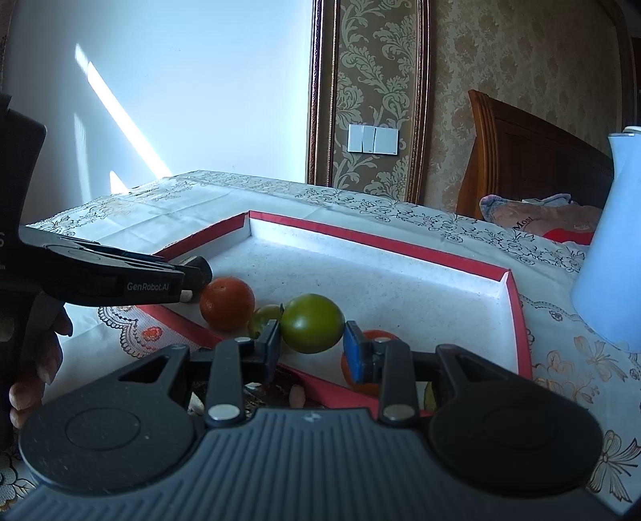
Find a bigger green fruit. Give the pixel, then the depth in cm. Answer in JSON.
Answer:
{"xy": [313, 323], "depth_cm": 13.5}

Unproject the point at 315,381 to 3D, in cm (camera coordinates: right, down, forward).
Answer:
(0.2, 6.7, 14.8)

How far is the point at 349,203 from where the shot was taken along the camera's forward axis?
54.5 centimetres

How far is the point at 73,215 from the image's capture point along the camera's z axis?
473mm

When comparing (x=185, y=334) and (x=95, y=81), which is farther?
(x=95, y=81)

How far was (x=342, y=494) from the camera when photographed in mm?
36

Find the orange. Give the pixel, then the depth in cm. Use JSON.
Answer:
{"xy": [227, 303], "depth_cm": 21.1}

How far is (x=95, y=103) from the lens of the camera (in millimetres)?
724

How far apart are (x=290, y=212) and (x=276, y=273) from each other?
19.3 cm

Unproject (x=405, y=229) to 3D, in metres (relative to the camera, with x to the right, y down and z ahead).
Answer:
(0.142, -0.037, 0.435)

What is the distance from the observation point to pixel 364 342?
102mm

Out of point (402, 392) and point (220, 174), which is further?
point (220, 174)

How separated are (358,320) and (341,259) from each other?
0.104 m

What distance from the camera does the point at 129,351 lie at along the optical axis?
0.191 meters

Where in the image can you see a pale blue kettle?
(609,261)

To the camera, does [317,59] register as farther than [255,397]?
Yes

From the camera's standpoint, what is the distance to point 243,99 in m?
0.832

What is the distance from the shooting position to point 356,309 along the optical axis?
25.3 cm

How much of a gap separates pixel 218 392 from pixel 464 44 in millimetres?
1331

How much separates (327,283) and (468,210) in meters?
1.003
